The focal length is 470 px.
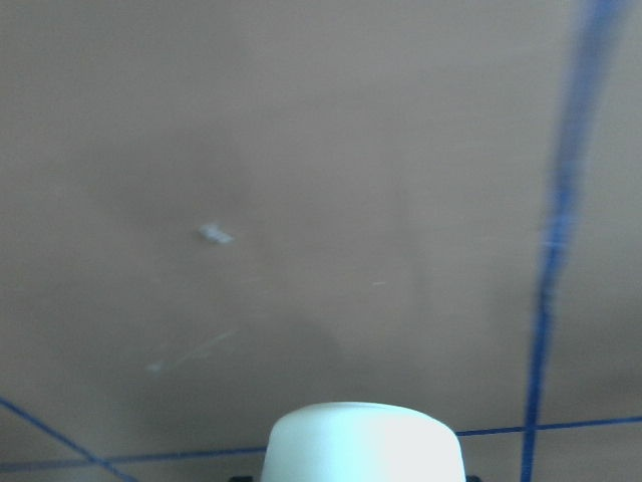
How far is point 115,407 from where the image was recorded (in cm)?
36.8

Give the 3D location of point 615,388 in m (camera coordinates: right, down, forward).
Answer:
(0.184, 0.090, 0.291)

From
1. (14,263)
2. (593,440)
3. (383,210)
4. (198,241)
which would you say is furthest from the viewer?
(593,440)

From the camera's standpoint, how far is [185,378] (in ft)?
1.044

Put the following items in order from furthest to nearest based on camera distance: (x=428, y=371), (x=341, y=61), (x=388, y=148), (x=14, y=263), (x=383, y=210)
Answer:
(x=428, y=371), (x=14, y=263), (x=383, y=210), (x=388, y=148), (x=341, y=61)

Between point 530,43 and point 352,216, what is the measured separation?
87 mm

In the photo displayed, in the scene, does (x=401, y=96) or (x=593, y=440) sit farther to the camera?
(x=593, y=440)

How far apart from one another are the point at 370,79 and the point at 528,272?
12.1cm

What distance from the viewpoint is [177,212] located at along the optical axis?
0.631 feet

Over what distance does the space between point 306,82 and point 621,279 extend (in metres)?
0.168

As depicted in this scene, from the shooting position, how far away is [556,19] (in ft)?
0.406

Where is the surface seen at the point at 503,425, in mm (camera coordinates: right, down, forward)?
(135, 135, 348)

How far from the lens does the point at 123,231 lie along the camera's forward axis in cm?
20.4

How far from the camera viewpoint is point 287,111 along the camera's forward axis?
0.152 meters

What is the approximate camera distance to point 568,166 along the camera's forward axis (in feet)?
0.531

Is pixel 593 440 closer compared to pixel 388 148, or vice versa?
pixel 388 148

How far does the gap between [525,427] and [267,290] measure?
0.242 meters

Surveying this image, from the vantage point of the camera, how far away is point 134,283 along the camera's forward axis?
0.770 ft

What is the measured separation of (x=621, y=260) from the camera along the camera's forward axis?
0.199 m

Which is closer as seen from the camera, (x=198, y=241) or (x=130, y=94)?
(x=130, y=94)

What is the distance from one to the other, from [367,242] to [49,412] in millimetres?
338

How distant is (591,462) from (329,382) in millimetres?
262

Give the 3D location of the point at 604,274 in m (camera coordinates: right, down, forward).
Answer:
(0.126, 0.014, 0.207)
